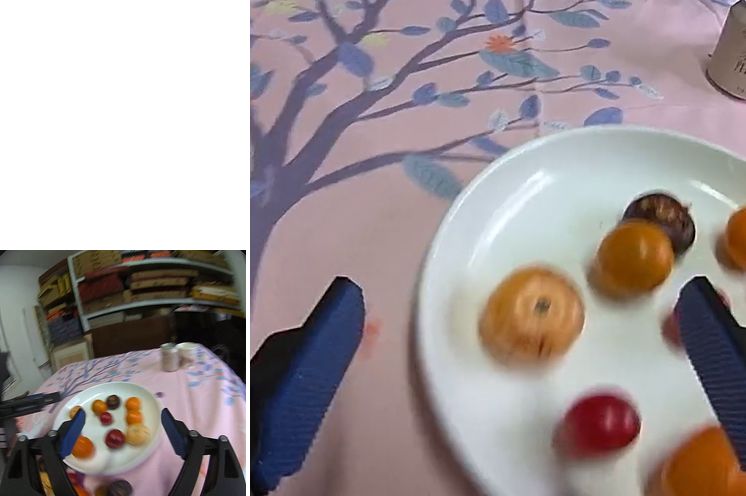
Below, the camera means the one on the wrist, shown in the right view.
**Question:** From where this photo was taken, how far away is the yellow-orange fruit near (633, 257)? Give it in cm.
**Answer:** 22.4 cm

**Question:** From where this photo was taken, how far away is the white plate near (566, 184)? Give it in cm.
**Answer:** 27.1 cm

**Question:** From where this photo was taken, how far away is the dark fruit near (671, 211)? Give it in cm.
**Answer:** 25.4 cm

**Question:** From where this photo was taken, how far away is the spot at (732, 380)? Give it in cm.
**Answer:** 8.6 cm

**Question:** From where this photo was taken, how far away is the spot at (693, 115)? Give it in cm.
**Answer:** 37.0 cm

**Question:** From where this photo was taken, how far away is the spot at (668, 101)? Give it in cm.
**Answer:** 37.7 cm

